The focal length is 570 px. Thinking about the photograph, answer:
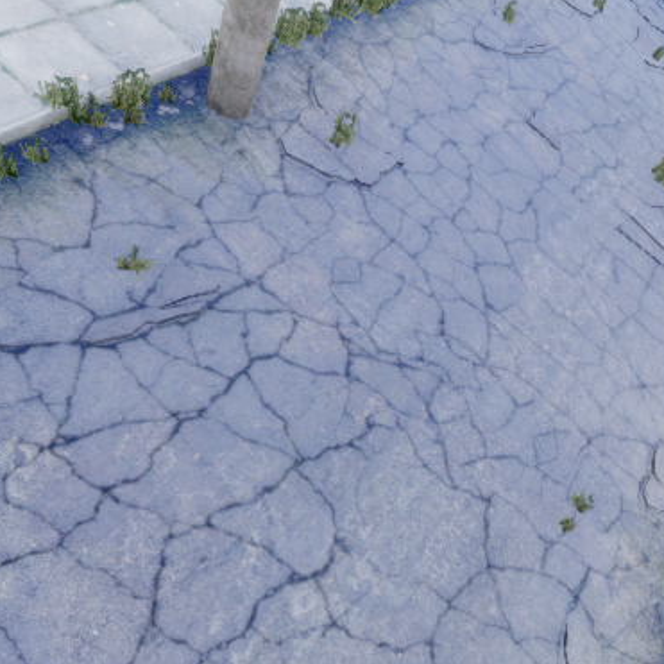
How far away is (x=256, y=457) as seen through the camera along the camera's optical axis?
5.18 m

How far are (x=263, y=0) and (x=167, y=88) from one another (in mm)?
1604

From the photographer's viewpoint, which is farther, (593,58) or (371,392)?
(593,58)

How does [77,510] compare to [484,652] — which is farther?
[484,652]

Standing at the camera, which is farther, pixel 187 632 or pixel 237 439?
pixel 237 439

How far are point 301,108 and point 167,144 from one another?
1926 mm

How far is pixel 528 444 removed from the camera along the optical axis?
20.6 feet

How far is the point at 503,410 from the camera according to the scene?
6.40 meters

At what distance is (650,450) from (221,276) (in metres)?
5.72

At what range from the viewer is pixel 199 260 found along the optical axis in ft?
20.0

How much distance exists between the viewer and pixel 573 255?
27.6 feet

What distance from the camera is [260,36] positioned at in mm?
6465

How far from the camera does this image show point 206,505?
190 inches

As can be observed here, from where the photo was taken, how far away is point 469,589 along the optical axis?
16.8 feet

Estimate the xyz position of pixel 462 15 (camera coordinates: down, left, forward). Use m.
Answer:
(-5.47, -2.39, 10.66)

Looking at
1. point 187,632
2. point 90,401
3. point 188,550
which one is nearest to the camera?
point 187,632

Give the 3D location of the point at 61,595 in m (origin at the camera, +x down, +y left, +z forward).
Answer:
(1.89, 1.88, 4.20)

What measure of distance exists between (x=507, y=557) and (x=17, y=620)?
13.6 feet

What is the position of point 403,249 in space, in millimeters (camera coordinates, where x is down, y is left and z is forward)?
(-970, -925, 7177)

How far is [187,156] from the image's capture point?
22.1ft

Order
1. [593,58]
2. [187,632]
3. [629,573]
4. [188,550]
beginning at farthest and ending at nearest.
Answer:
[593,58] > [629,573] > [188,550] > [187,632]

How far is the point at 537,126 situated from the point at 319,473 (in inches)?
293

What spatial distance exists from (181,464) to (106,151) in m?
3.34
